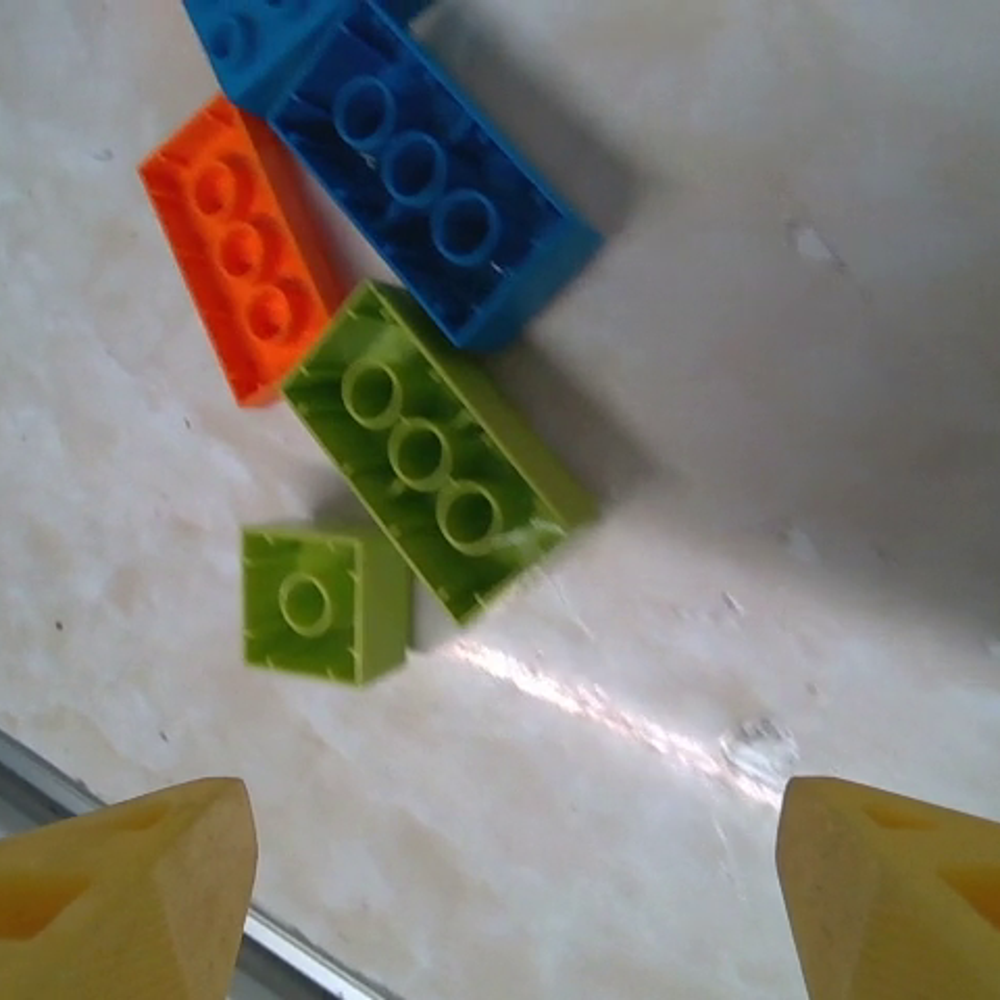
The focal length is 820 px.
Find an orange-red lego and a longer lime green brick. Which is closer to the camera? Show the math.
Orange-red lego: pixel (226, 188), depth ≈ 18.8 cm
Longer lime green brick: pixel (448, 467), depth ≈ 15.6 cm
Depths: 15.6 < 18.8
Closer: longer lime green brick
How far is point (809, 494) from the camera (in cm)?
15.2
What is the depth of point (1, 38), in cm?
22.3
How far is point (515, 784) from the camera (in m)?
0.183
